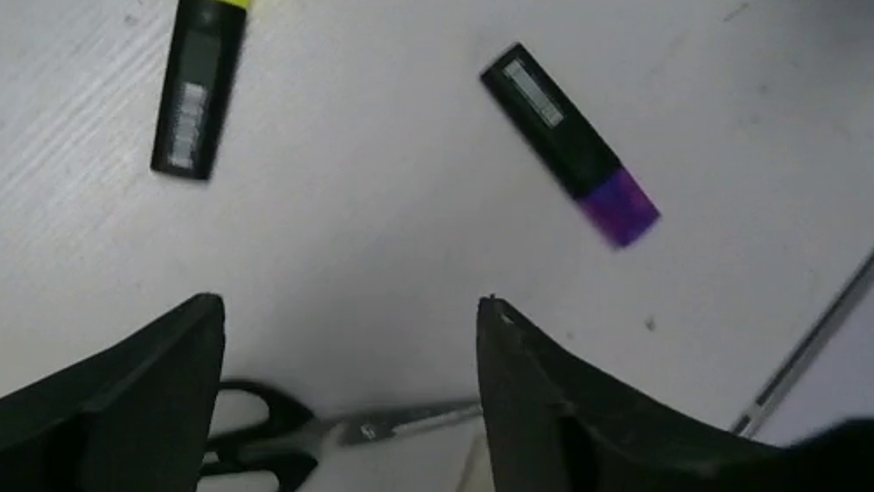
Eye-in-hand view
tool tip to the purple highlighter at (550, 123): 18.8 centimeters.
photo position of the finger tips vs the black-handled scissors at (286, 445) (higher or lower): Higher.
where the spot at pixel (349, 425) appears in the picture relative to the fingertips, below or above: Below.
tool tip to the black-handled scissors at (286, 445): 17.0 centimeters.
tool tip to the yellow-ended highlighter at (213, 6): 17.4 centimeters.
